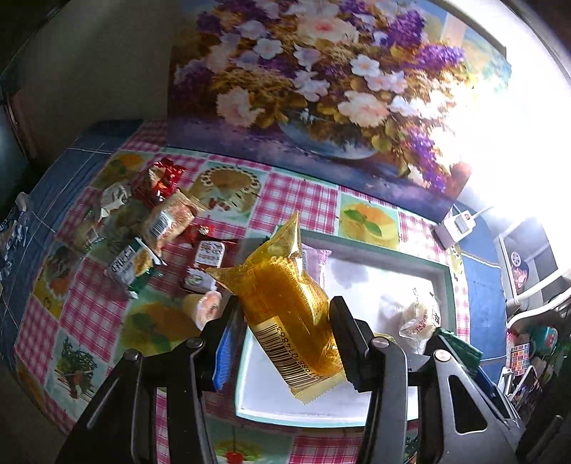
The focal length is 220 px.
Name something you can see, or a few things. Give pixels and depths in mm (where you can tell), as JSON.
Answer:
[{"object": "clear-wrapped pale pastry", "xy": [419, 318]}, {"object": "checkered counter", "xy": [296, 200], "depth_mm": 343}, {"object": "crinkly translucent yellow snack pouch", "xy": [282, 293], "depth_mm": 104}]

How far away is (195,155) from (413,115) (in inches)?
15.49

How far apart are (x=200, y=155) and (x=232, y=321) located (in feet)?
1.229

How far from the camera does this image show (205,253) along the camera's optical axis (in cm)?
25.2

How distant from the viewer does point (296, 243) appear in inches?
4.52

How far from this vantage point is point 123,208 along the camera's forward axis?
0.294 meters

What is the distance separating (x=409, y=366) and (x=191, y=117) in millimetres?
445

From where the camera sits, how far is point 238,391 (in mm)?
177

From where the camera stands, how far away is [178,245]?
27.8 centimetres

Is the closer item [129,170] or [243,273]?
[243,273]

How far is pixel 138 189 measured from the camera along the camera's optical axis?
11.96 inches

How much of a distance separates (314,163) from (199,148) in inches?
8.77

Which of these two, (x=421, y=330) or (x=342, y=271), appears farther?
(x=342, y=271)

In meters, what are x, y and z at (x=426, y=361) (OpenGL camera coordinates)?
(0.057, -0.046, -0.065)

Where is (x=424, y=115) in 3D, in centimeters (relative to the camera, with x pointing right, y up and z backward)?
(22.3, 20.6, -25.0)

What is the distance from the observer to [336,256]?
0.974 ft

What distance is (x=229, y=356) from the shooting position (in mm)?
81

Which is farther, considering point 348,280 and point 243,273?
point 348,280
